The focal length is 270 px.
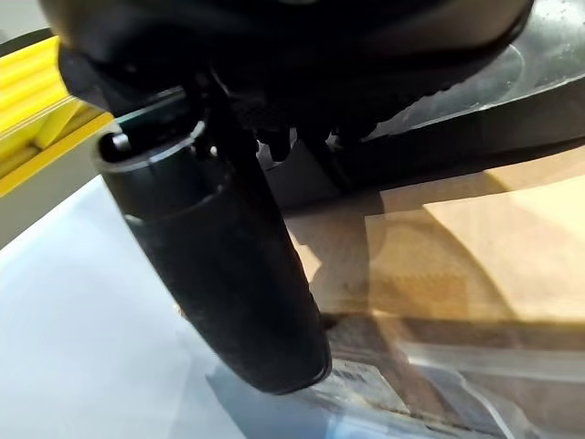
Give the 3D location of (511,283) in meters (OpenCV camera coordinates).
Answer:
(0.065, 0.017, 0.083)

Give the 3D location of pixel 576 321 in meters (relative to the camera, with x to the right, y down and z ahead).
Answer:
(0.073, 0.024, 0.070)

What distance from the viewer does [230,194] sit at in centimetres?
5.8

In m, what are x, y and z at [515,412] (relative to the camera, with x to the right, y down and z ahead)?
(0.084, 0.070, 0.103)

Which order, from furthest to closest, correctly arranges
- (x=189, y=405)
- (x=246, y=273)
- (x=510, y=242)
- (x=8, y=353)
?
(x=189, y=405)
(x=8, y=353)
(x=510, y=242)
(x=246, y=273)

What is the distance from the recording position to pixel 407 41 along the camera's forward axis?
4.4cm

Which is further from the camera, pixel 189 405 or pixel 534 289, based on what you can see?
pixel 189 405

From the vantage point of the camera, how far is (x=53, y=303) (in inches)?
7.12

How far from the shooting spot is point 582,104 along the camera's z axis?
92mm

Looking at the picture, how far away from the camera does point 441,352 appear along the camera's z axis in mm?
97

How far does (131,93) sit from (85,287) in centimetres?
19.7

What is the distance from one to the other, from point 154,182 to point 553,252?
0.357 feet

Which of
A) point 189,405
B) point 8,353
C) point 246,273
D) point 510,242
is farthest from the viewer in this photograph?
point 189,405

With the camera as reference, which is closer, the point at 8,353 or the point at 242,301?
the point at 242,301

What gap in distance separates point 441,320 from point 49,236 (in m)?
0.24

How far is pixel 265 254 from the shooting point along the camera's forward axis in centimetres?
6.8

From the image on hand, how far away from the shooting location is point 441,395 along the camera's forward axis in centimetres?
11.2

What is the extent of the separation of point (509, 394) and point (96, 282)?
0.798 feet

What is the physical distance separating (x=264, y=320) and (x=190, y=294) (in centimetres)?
2.1

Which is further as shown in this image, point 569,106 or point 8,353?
point 8,353

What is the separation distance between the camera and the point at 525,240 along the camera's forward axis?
0.09m

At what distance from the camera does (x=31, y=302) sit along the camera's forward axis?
0.570 ft

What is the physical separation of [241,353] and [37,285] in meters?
0.18
